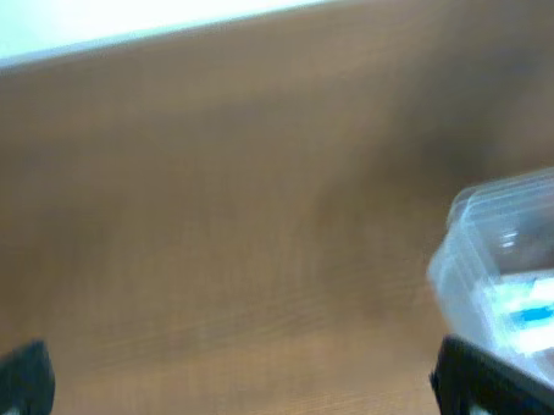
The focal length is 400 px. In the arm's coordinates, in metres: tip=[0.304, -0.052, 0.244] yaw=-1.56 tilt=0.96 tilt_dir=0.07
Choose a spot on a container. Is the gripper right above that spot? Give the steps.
Container: at (513, 294)
Spot straight below the gripper: (275, 413)
Error right in the image ~ 0.194 m
Error up in the image ~ 0.083 m
Image right, in the arm's axes = (cos(yaw), sin(yaw)) = (cos(-1.56), sin(-1.56)) = (0.011, -1.000)
Image up, in the arm's axes = (-sin(yaw), cos(yaw)) = (1.000, 0.011)
Move = error right * image right + error up * image up = 0.194 * (0.011, -1.000) + 0.083 * (1.000, 0.011) = (0.085, -0.193) m
Target = tip + move = (0.304, -0.052) + (0.085, -0.193) = (0.389, -0.245) m
Length of the move = sqrt(0.085**2 + (-0.193)**2) = 0.211 m
Lined up (within 0.02 m)? 0.211 >= 0.02, so no
